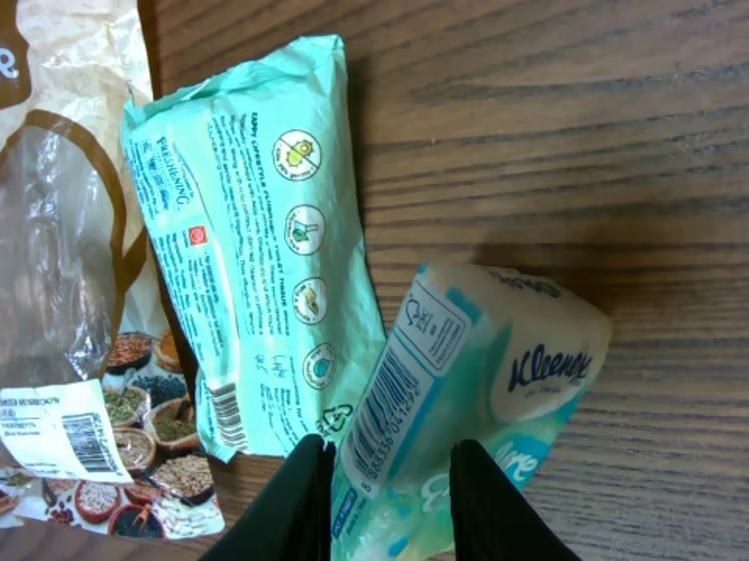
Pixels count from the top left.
Q1. Distance, please: fingertips to the Pantree snack bag seen at <64, 438>. (Unit: cm) Tell me briefly.
A1. 14.2 cm.

Q2. does the green packet seen at <234, 147> fall within 5 cm of gripper tips
Write 1 for yes and 0 for no.
A2. 0

Q3. What side-to-side motion aligns the claw with the teal packet seen at <489, 366> (cm)? Tell me briefly.
A3. 1.5 cm to the right, roughly.

Q4. In the approach direction, what's the distance between the fingertips and the teal packet seen at <489, 366> (cm)? Tell me briefly.
A4. 0.5 cm along the approach axis.

Q5. In the picture from the camera on the wrist, what's the up/down difference between the teal packet seen at <489, 366> and the gripper's direction line (cm)? Answer in a sentence.
A5. Nudge it 1.8 cm up.

